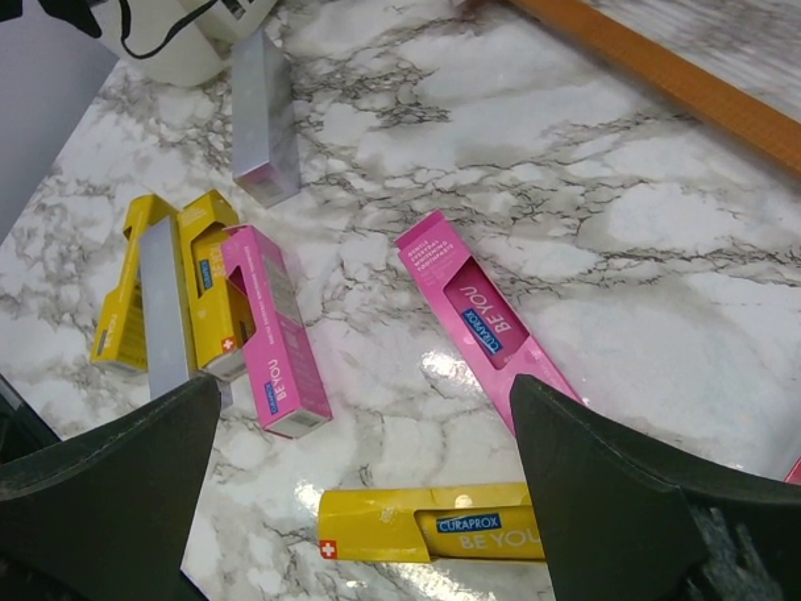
Tell the distance of the fingers tips to the lone silver carton near 264,119. -> I'd put it at 341 mm.
Tell me the sideways distance I'd have to cover to line up with the silver-grey carton near 169,310. -> 154 mm left to line up with the silver-grey carton near 169,310.
if the hand moves 50 mm straight ahead, does it still fall short of the pink carton near 485,316
Return a boolean. -> True
Which way must you shift to be aligned with the pink carton near 485,316: left or right? -> Right, as far as I can tell.
How far to the left or right of where the gripper is pointing is the yellow carton near 432,523? -> Roughly 31 mm right for the yellow carton near 432,523.
In the direction the gripper is pointing, how far off is the silver-grey carton near 169,310? -> 176 mm or so.
